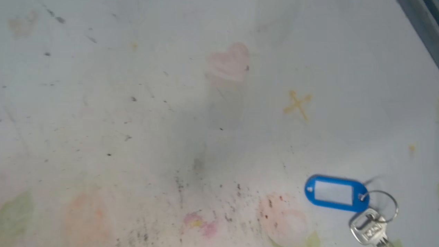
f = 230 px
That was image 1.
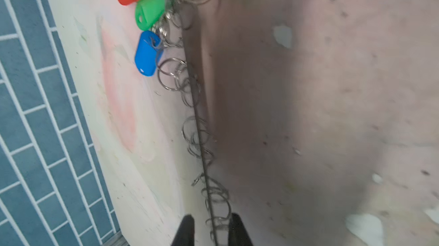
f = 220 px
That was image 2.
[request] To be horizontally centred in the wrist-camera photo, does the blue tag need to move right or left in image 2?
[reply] Right.
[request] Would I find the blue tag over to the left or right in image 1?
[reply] Right.
